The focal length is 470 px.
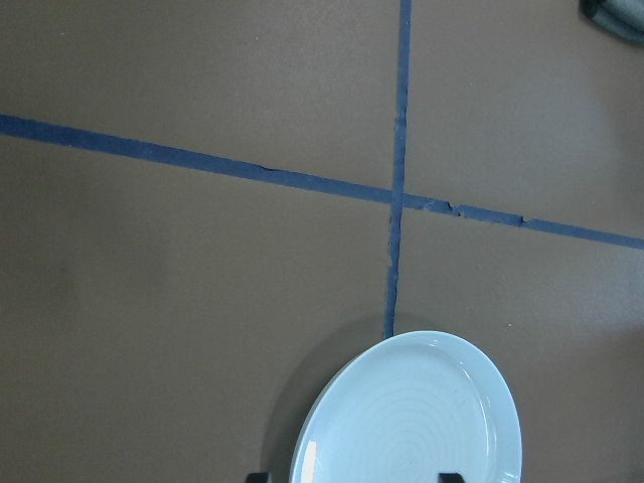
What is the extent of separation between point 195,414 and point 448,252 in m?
0.206

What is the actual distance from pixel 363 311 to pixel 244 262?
3.51 inches

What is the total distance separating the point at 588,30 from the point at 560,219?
7.37 inches

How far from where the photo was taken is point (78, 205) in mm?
238

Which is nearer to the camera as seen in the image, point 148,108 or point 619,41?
point 148,108

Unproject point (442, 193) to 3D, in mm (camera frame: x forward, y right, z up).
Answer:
(347, 89, 37)

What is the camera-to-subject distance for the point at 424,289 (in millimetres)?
335

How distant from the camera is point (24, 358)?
0.736 feet

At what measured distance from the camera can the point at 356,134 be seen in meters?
0.315

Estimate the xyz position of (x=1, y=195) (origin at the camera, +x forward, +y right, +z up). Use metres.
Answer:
(0.223, -0.154, 0.023)

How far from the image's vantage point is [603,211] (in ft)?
1.423

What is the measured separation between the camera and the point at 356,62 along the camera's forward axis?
31.8 centimetres

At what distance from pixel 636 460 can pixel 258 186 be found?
44.5 cm

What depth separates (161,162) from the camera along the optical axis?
25.7 cm

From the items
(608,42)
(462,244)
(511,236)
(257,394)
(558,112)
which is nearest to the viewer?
(257,394)

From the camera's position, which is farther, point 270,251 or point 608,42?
point 608,42

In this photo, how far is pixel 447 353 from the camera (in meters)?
0.327

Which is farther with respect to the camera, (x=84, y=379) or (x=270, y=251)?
(x=270, y=251)

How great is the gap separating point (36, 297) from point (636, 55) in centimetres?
56.3

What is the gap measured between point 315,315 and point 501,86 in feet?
0.803

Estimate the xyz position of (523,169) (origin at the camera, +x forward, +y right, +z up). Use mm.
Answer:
(388, 167, 61)

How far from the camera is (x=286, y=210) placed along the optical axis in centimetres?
29.0

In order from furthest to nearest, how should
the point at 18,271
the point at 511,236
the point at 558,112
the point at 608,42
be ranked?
1. the point at 608,42
2. the point at 558,112
3. the point at 511,236
4. the point at 18,271
